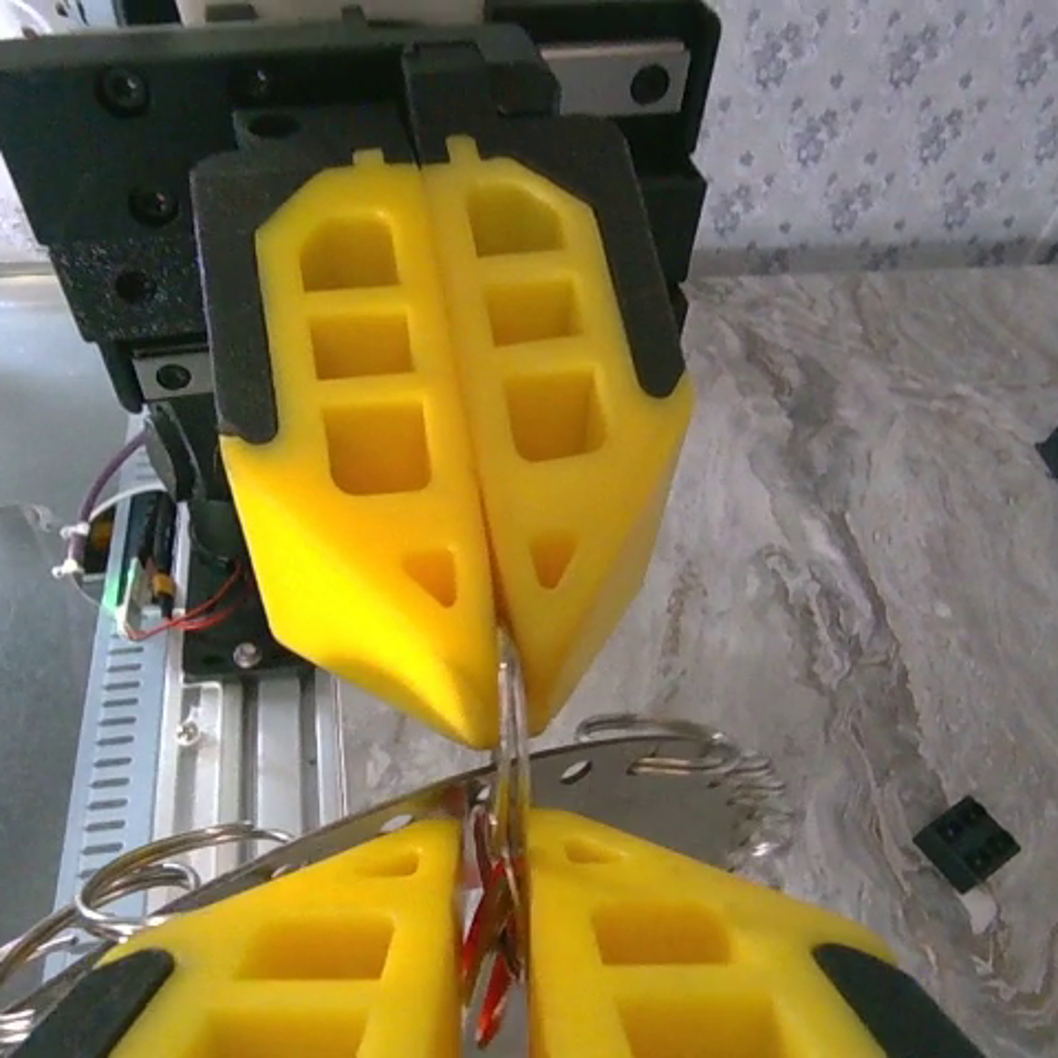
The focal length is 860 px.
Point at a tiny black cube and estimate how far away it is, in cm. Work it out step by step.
Pixel: (968, 847)
Endpoints: (939, 867), (992, 821)
Apparent span = sqrt((992 - 939)^2 + (867 - 821)^2) = 70 px
True span: about 3.4 cm
Depth = focal length * true span / apparent span = 860 * 3.4 / 70 = 41.8 cm
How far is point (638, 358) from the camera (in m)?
0.095
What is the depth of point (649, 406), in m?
0.093
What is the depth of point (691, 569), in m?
0.529
